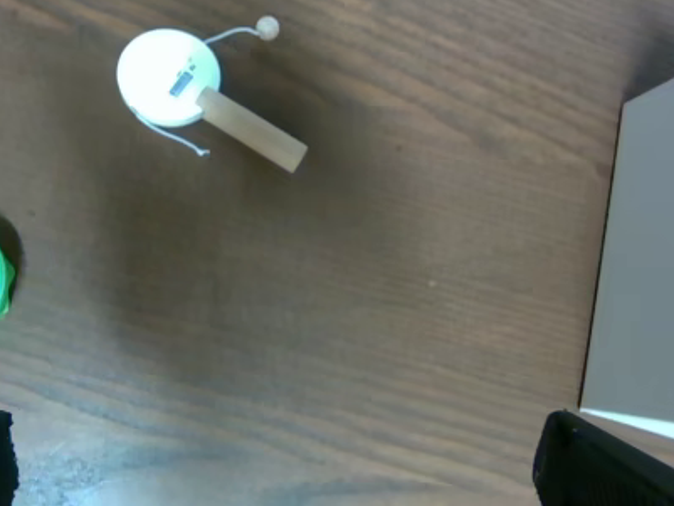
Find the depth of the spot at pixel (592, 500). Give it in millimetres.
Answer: 80 mm
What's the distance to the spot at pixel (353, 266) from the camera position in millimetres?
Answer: 281 mm
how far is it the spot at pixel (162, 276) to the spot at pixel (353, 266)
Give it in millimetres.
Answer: 95 mm
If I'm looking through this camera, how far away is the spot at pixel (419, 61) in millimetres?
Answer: 313 mm
